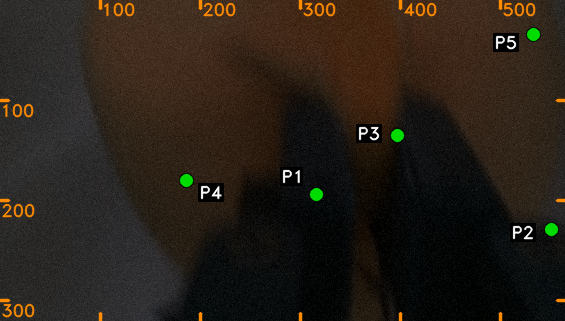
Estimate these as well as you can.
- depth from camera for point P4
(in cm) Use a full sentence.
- The camera's distance to point P4 comes out to 11.4 centimeters.
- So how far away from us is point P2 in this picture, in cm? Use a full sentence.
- Looking through the camera, point P2 is about 7.4 centimeters away.
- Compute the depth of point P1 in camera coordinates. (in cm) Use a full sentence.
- Point P1 is at a depth of 7.9 centimeters.
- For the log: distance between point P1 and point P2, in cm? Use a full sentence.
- Measured point to point, point P1 and point P2 are 2.8 centimeters apart.
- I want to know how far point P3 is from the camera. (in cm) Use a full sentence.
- The camera sees point P3 at a depth of 9.5 centimeters.
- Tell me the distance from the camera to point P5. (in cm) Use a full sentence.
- The camera sees point P5 at a depth of 12.5 centimeters.
